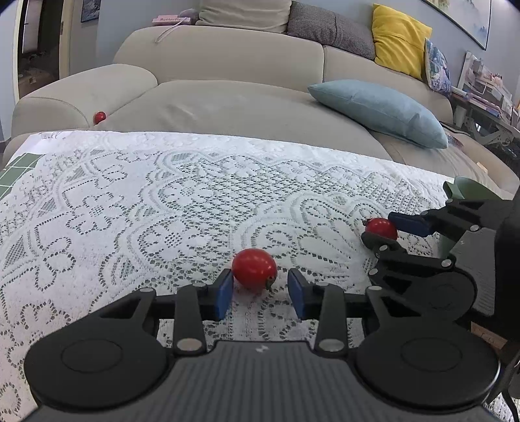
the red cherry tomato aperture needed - 3.1 cm.
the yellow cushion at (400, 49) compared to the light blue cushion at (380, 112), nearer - The light blue cushion.
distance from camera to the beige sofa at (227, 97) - 57.1 cm.
